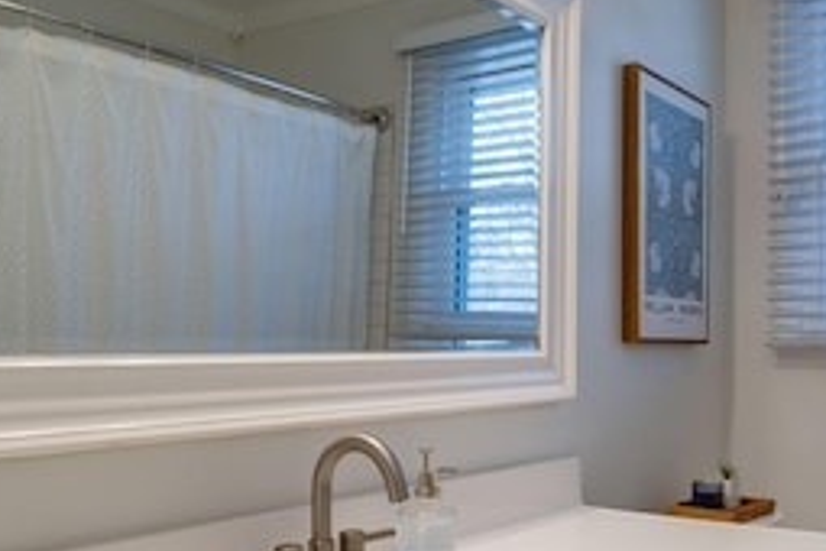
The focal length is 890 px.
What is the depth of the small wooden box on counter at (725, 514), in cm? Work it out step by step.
Edges: (665, 512), (776, 504)
Physical size ~ 23.6 cm
Size in the image = sqrt((776 - 665)**2 + (512 - 504)**2) = 111 px
Depth = focal length * physical size / size in the image = 890 * 23.6 / 111 = 189.2 cm
